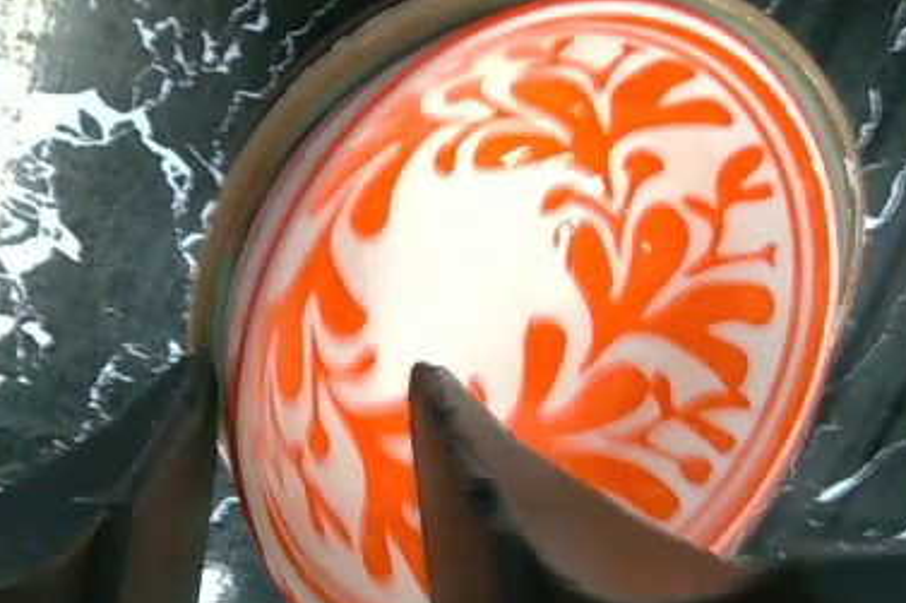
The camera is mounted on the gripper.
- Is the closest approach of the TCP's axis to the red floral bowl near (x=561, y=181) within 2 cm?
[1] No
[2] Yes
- 1
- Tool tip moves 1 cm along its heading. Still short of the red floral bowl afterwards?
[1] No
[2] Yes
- 2
